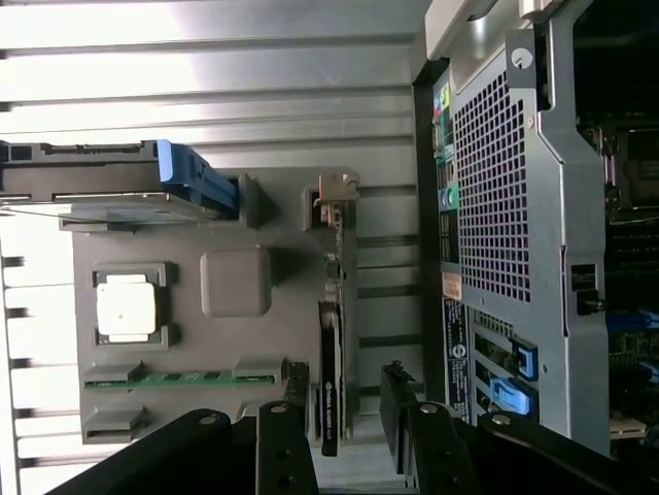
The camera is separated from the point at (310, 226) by 27.9cm.
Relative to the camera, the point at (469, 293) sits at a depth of 25.7cm.
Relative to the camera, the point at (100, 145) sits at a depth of 16.4cm.
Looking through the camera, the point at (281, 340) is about 31.8cm away.
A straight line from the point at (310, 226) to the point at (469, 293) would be 11.3cm long.
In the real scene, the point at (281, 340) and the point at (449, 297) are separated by 13.2cm, point to point.
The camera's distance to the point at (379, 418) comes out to 32.5cm.
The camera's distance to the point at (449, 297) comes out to 29.3cm.
